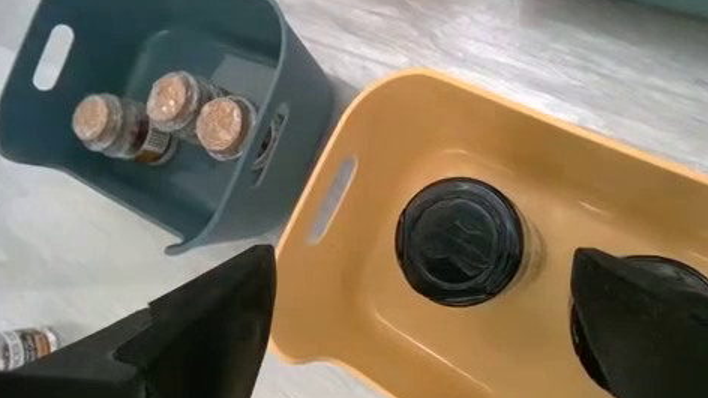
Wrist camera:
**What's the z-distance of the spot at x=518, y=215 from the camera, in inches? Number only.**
6.2

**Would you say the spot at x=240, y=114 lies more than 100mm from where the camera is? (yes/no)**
yes

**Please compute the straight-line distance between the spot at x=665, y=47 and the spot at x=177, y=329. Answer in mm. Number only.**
269

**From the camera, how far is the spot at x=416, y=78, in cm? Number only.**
20.7

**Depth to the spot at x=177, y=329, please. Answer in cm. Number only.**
6.9

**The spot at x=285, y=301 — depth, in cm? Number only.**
23.0

